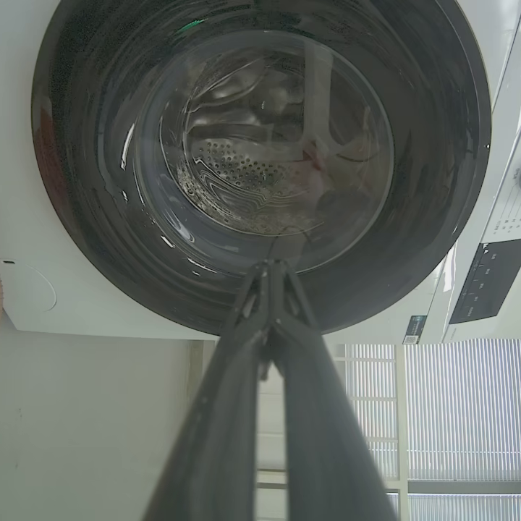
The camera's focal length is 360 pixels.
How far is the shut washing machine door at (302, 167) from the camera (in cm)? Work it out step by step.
True span: about 49.8 cm
Edge pixels: (39, 167), (485, 167)
Span in pixels = 485 - 39 = 446 px
Depth = focal length * true span / span in pixels = 360 * 49.8 / 446 = 40.2 cm
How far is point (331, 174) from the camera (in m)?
0.47
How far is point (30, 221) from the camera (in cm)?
48.7
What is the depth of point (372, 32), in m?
0.33
